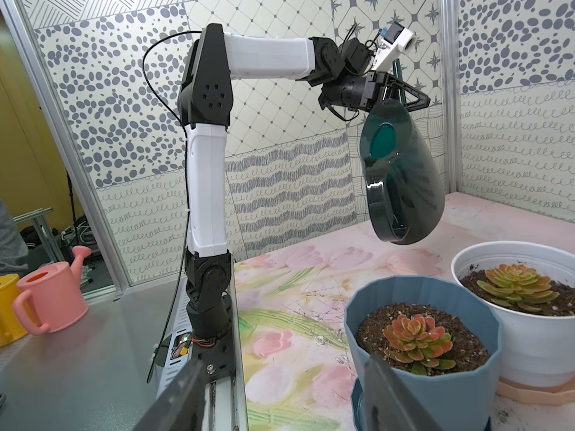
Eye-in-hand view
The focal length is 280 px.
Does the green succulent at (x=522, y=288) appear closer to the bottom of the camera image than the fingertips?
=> no
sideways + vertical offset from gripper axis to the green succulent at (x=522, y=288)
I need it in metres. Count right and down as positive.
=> [0.258, 0.114]
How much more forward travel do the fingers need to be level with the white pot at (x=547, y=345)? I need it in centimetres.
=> 11.9
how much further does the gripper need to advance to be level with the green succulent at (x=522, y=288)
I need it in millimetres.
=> 172
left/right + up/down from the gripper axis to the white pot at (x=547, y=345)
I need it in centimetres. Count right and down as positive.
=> [24.8, 13.2]
